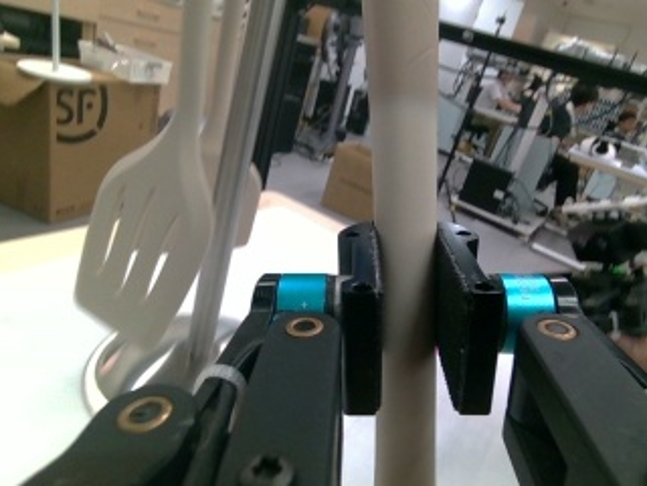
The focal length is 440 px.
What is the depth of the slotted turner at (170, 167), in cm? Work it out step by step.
True size ≈ 14.5 cm
Opposite edges: (117, 328), (208, 55)
Size in pixels = √((208 − 117)² + (328 − 55)²) = 288 px
Distance = focal length × true size / size in pixels = 440 × 14.5 / 288 = 22.2 cm
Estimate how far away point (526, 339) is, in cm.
6.8
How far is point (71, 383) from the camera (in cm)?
29.6
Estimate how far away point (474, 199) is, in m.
3.19
